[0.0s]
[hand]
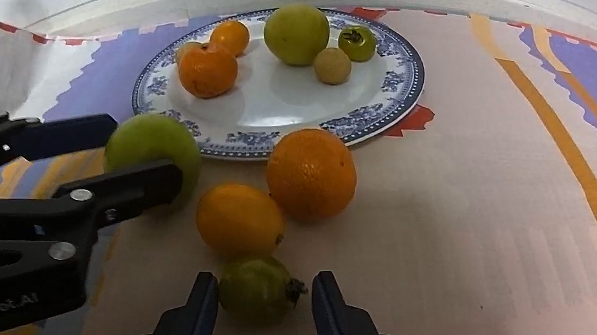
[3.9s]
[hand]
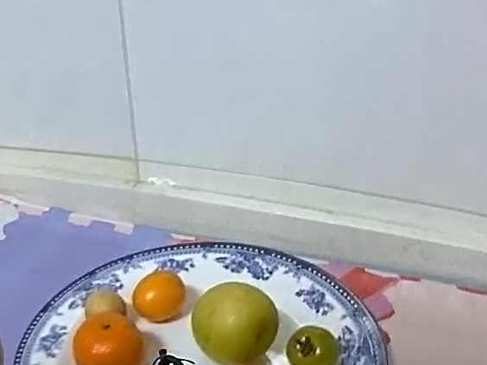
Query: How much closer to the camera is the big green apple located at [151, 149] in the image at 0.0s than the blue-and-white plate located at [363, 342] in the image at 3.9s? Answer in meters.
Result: 0.158 meters.
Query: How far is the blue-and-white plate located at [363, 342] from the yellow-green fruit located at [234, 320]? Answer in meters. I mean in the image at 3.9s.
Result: About 0.082 meters.
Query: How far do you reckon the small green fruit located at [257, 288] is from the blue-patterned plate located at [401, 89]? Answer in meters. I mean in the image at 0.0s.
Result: About 0.157 meters.
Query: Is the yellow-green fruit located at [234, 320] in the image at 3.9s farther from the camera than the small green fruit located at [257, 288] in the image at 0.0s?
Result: Yes.
